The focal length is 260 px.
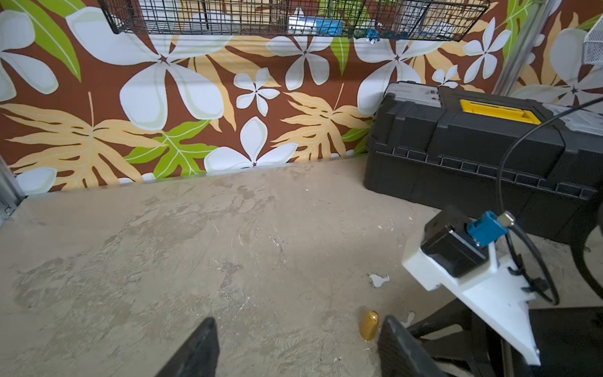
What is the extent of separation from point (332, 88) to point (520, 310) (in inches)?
20.82

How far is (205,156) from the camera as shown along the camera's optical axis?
0.60 metres

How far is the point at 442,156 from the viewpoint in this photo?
0.46m

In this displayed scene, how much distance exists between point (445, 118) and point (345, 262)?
28.4 cm

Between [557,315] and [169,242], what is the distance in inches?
18.10

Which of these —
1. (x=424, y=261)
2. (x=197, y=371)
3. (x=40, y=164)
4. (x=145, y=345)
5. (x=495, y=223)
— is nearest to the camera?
(x=197, y=371)

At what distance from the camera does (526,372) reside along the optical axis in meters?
0.15

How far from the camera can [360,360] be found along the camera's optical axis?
11.96 inches

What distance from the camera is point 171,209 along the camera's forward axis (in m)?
0.48

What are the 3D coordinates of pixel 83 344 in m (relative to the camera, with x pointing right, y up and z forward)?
(-0.252, -0.169, 0.300)

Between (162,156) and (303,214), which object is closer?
(303,214)

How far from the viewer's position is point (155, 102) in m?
0.50

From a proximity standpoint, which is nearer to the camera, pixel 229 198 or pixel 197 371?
pixel 197 371

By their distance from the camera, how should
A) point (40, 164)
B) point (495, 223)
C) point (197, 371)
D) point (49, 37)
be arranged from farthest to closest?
point (40, 164) > point (49, 37) > point (495, 223) > point (197, 371)

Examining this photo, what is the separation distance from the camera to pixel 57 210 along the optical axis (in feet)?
1.52

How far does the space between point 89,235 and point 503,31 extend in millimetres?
1012

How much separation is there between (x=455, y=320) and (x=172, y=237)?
40.8cm

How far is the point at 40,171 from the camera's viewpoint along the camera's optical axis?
504mm

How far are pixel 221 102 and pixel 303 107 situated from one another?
0.18 m

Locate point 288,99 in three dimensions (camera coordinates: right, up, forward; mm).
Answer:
(-30, 189, 582)

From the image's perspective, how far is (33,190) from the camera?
51.8 centimetres

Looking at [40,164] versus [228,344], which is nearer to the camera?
[228,344]

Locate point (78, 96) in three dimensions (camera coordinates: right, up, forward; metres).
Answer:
(-0.398, 0.154, 0.458)
